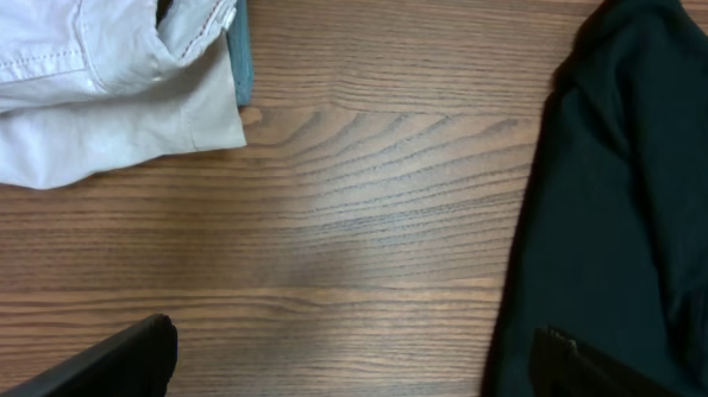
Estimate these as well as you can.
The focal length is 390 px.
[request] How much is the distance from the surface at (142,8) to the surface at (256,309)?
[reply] Roughly 18.9 centimetres.
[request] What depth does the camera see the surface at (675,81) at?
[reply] Around 28.0 centimetres.
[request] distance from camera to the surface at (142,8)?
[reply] The surface at (142,8) sits about 14.0 centimetres away.
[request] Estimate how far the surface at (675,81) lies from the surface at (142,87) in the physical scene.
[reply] Approximately 34.8 centimetres.
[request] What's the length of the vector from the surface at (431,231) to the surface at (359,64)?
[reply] It comes to 12.9 centimetres.
